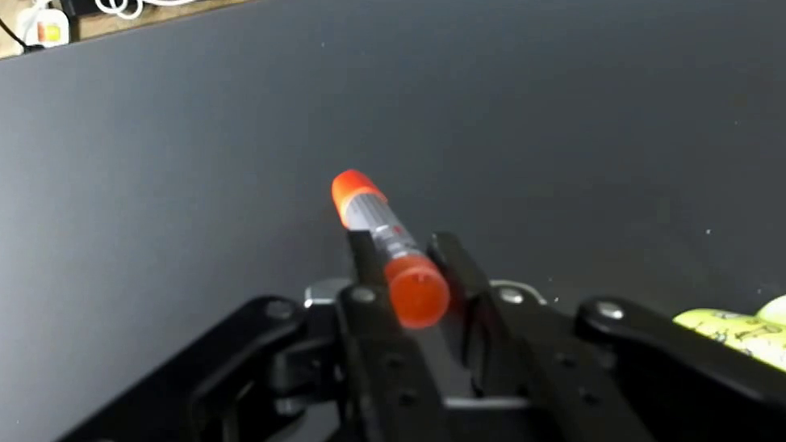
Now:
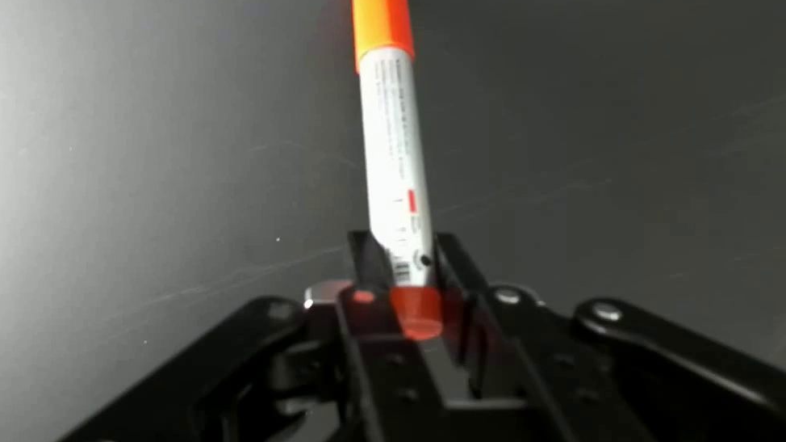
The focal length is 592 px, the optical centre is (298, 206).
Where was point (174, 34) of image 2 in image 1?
[110, 332]
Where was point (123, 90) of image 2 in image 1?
[66, 375]
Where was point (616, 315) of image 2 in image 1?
on the gripper
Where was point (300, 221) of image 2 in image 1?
out of view
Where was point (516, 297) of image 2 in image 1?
on the gripper
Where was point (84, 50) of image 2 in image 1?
[37, 346]
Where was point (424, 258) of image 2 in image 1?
moved
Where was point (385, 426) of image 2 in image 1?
on the gripper
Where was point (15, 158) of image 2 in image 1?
out of view
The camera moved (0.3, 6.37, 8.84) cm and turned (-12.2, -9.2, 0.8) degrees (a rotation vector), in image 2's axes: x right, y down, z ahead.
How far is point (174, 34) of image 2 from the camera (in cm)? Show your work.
Match in image 1: (110, 332)
Lens distortion: small
With the camera's turn undone = (110, 332) rotated by (12.2, 9.2, -0.8) degrees = (214, 203)
Parallax in y = 203 − 34 = 169 px
Pixels from centre = 203 − 206 = -3 px
Depth = (focal length × move down − pixels from centre × move ahead) / parallax = (592 × 6.37 − (-3) × 8.84) / 169 = (3771.04 − (-26.52)) / 169 = 3797.56 / 169 = 22.5 cm
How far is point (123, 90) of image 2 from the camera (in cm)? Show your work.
Match in image 1: (66, 375)
Lens distortion: small
With the camera's turn undone = (66, 375) rotated by (12.2, 9.2, -0.8) degrees = (178, 242)
Parallax in y = 242 − 90 = 152 px
Pixels from centre = 242 − 206 = 36 px
Depth = (focal length × move down − pixels from centre × move ahead) / parallax = (592 × 6.37 − 36 × 8.84) / 152 = (3771.04 − 318.24) / 152 = 3452.8 / 152 = 22.7 cm
